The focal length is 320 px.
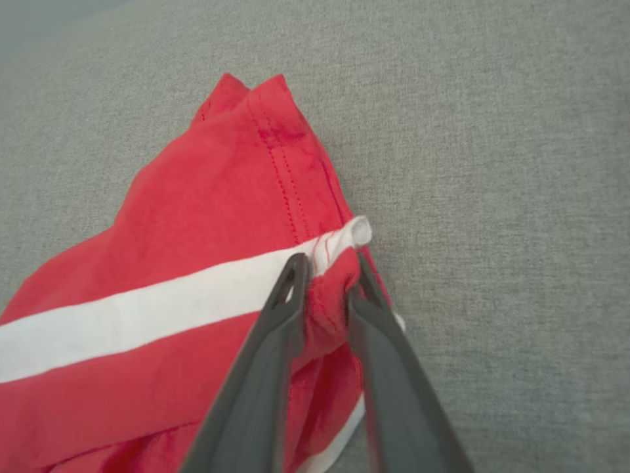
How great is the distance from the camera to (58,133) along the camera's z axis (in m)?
0.225

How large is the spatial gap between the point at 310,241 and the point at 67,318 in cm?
9.9

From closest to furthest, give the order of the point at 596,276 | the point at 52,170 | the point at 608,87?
1. the point at 596,276
2. the point at 608,87
3. the point at 52,170

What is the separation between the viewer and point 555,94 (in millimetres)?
139

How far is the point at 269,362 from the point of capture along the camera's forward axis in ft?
0.211

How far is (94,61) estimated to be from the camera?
251 millimetres

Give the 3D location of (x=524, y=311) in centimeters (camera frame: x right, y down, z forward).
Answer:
(7.6, 2.7, 11.7)

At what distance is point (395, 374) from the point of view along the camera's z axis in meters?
0.061

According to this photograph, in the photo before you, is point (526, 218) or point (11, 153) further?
point (11, 153)

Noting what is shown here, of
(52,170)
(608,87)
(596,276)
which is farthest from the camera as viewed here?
(52,170)

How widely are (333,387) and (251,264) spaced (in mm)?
51

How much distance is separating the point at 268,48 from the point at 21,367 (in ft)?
0.660

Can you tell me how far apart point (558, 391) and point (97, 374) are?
0.529ft

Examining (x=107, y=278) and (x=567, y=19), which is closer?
(x=107, y=278)

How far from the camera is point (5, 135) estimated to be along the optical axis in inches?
9.80

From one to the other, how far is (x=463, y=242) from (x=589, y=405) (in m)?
0.067

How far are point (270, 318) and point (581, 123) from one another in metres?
0.150

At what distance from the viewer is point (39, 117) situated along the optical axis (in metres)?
0.242

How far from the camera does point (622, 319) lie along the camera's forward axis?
0.108 m

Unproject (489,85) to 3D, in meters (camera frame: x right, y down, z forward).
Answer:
(0.082, -0.070, 0.149)

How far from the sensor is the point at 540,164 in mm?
131

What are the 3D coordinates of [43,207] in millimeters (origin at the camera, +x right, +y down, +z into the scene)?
(-174, -18, 202)

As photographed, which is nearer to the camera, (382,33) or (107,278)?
(107,278)
